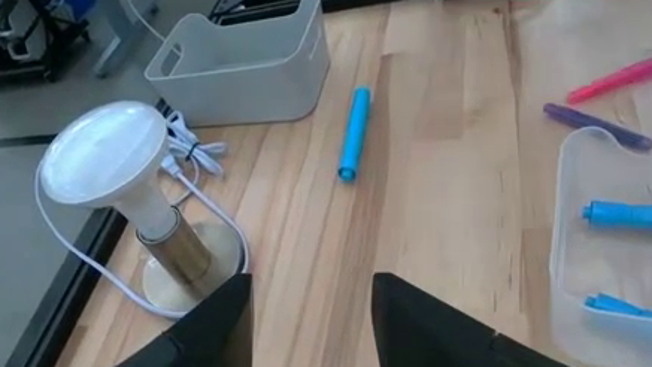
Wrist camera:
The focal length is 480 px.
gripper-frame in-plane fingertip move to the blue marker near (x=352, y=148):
right 66 millimeters, then down 43 millimeters
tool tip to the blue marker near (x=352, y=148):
372 millimeters
